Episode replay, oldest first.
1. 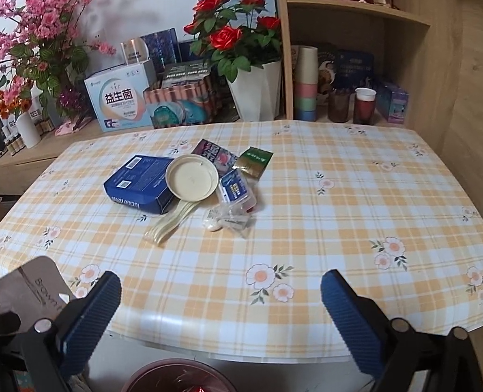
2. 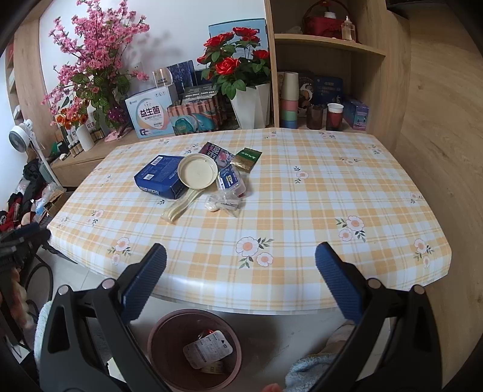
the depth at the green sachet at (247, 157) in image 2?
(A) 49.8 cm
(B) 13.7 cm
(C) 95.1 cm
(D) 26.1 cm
A
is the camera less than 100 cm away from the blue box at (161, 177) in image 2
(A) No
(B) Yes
B
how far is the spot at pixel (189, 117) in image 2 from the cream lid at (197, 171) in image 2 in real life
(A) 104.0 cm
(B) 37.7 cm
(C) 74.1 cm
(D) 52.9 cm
B
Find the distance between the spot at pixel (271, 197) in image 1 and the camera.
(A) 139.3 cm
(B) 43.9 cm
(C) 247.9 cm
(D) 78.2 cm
B
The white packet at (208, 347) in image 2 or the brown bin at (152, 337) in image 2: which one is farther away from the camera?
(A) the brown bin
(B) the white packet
B
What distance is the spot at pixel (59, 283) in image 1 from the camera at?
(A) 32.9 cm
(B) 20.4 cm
B
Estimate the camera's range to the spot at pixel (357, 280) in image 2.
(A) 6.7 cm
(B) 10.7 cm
A
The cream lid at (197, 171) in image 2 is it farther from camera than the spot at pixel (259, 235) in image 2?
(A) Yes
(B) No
A
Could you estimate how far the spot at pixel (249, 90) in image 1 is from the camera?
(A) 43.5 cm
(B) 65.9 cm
B
